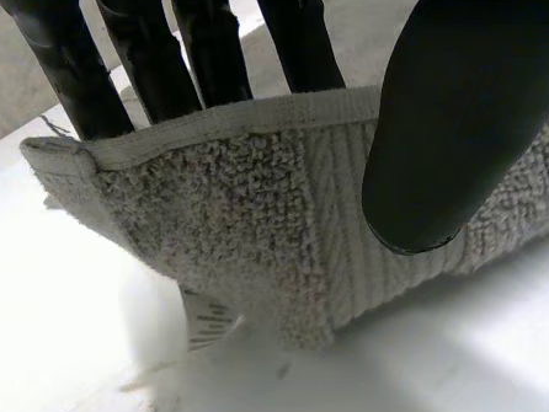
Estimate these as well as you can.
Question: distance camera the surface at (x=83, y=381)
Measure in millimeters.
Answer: 236 millimeters

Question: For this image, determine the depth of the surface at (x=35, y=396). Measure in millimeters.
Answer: 240 millimeters

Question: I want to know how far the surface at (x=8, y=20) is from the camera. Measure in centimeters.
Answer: 58.4 centimeters

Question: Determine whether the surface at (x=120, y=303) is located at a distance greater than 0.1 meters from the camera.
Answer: yes

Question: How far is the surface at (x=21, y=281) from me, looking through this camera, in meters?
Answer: 0.330 meters

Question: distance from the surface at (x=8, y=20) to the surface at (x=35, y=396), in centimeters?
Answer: 51.3 centimeters

